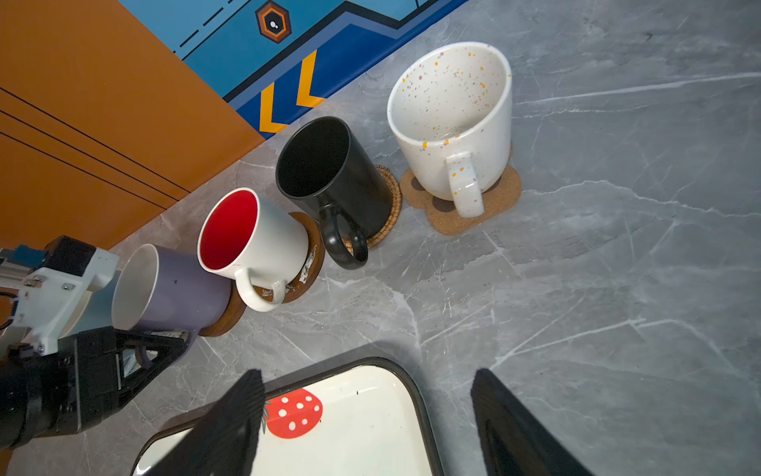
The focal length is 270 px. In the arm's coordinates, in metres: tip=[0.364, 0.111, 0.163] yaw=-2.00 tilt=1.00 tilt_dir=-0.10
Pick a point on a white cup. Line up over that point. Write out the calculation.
White cup: at (252, 240)
Spot straight below the gripper: (451, 374)
Gap right in the picture ~ -0.146 m
Gap up in the picture ~ 0.105 m
Picture right, in the arm's axes = (cos(yaw), sin(yaw)) = (cos(-2.00), sin(-2.00)) = (-0.416, -0.909)
Picture up, in the arm's axes = (-sin(yaw), cos(yaw)) = (0.909, -0.416)
Move = gap right * picture right + gap up * picture up = -0.146 * (-0.416, -0.909) + 0.105 * (0.909, -0.416) = (0.156, 0.089) m
New position = tip + move = (0.364, 0.111) + (0.156, 0.089) = (0.520, 0.200) m
Distance to move = sqrt(0.156**2 + 0.089**2) = 0.180 m
Already lined up (within 0.02 m)? 0.180 >= 0.02, so no
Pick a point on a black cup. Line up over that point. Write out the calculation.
Black cup: at (347, 187)
Spot straight below the gripper: (451, 374)
Gap right in the picture ~ -0.051 m
Gap up in the picture ~ 0.134 m
Picture right, in the arm's axes = (cos(yaw), sin(yaw)) = (cos(-2.00), sin(-2.00)) = (-0.416, -0.909)
Picture up, in the arm's axes = (-sin(yaw), cos(yaw)) = (0.909, -0.416)
Move = gap right * picture right + gap up * picture up = -0.051 * (-0.416, -0.909) + 0.134 * (0.909, -0.416) = (0.143, -0.009) m
New position = tip + move = (0.364, 0.111) + (0.143, -0.009) = (0.507, 0.102) m
Distance to move = sqrt(0.143**2 + (-0.009)**2) = 0.143 m
Already lined up (within 0.02 m)? 0.143 >= 0.02, so no
